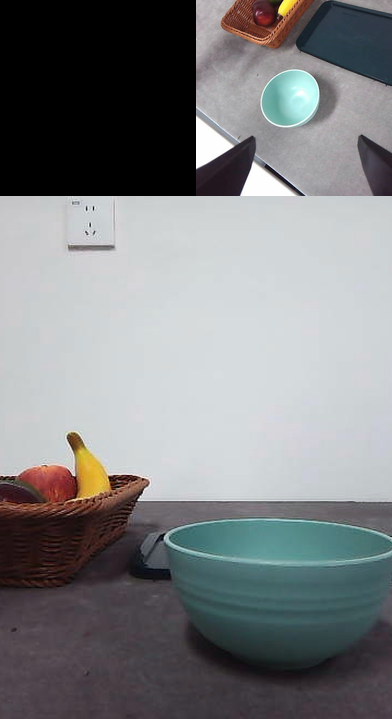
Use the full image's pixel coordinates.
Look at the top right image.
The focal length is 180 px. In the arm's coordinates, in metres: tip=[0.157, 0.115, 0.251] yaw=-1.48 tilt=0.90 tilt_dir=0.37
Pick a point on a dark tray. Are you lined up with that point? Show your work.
Dark tray: at (364, 41)
Where the gripper would land if lowered straight down: (348, 173)
Offset right in the image ≈ 0.063 m
Offset up in the image ≈ 0.271 m
Image right, in the arm's axes = (cos(yaw), sin(yaw)) = (cos(-1.48), sin(-1.48)) = (0.091, -0.996)
Image up, in the arm's axes = (-sin(yaw), cos(yaw)) = (0.996, 0.091)
Move = offset right × image right + offset up × image up = 0.063 × (0.091, -0.996) + 0.271 × (0.996, 0.091) = (0.276, -0.038) m
Goal = tip + move = (0.157, 0.115) + (0.276, -0.038) = (0.433, 0.077) m
Length of the move = √(0.276² + (-0.038)²) = 0.279 m
Lined up (within 0.02 m)? 0.279 ≥ 0.02, so no
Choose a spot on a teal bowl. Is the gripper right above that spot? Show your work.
Teal bowl: at (290, 98)
Where the gripper would land if lowered straight down: (348, 173)
Offset right in the image ≈ -0.106 m
Offset up in the image ≈ 0.149 m
Image right, in the arm's axes = (cos(yaw), sin(yaw)) = (cos(-1.48), sin(-1.48)) = (0.091, -0.996)
Image up, in the arm's axes = (-sin(yaw), cos(yaw)) = (0.996, 0.091)
Move = offset right × image right + offset up × image up = -0.106 × (0.091, -0.996) + 0.149 × (0.996, 0.091) = (0.139, 0.119) m
Goal = tip + move = (0.157, 0.115) + (0.139, 0.119) = (0.296, 0.234) m
Length of the move = √(0.139² + 0.119²) = 0.183 m
Lined up (within 0.02 m)? 0.183 ≥ 0.02, so no
